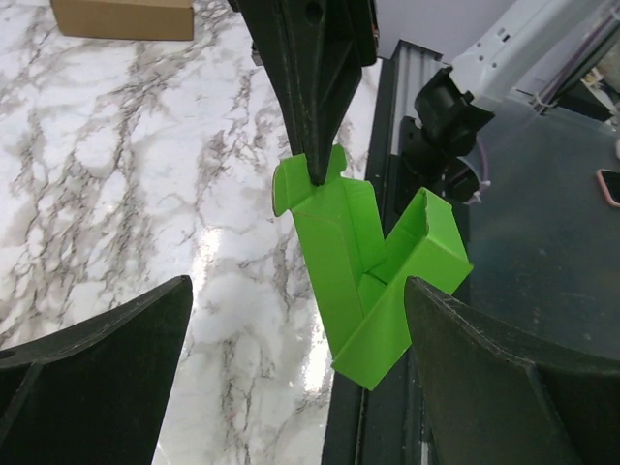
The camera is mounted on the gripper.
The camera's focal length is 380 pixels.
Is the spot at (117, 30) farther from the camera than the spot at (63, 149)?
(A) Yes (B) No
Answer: (A)
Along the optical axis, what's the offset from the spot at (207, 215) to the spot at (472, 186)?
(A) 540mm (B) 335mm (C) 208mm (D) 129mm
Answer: (D)
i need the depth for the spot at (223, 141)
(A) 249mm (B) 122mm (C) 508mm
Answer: (C)
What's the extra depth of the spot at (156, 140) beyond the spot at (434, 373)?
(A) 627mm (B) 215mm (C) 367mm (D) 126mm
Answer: (C)
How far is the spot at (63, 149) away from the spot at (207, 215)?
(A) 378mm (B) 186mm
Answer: (B)
